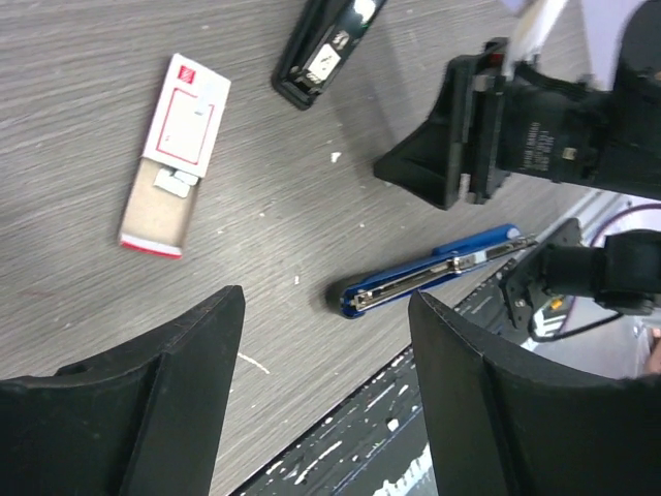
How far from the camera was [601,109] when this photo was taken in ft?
0.719

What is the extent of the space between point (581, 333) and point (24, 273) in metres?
0.673

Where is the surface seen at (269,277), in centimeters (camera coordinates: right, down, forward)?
(-4.6, 2.1, 30.3)

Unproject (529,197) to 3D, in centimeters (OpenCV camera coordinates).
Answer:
(25.2, -6.6, 51.2)

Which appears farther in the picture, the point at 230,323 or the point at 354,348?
the point at 354,348

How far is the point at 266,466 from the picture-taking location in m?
0.306

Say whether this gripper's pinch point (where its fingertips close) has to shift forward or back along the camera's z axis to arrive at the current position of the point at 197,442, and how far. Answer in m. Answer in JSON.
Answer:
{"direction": "back", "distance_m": 0.049}

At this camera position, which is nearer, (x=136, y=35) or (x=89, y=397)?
(x=89, y=397)

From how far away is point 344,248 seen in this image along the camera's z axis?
1.126ft

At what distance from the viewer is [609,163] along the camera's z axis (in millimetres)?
226

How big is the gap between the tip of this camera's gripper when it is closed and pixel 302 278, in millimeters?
172

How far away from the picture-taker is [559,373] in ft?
0.236

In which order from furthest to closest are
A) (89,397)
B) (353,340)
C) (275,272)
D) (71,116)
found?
1. (353,340)
2. (275,272)
3. (71,116)
4. (89,397)

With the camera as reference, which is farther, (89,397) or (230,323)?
(230,323)

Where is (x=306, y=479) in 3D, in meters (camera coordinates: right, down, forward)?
(-0.020, 0.186, 0.325)

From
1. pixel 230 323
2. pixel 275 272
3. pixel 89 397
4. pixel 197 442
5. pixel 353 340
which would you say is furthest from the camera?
pixel 353 340

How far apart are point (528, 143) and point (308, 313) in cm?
19.7

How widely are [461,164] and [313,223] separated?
0.119m

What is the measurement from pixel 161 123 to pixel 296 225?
0.119 m

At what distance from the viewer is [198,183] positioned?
26.6cm

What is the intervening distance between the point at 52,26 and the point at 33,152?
7.1 centimetres

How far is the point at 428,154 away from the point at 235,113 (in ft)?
0.463

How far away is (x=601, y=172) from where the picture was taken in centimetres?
23.1

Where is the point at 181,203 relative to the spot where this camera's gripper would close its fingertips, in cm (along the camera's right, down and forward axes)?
(-9.4, -4.7, 11.2)

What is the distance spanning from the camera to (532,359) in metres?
0.084

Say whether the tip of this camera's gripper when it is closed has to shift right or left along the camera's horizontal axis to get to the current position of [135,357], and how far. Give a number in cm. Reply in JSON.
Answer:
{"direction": "left", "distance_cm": 3.7}

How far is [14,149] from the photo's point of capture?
0.214m
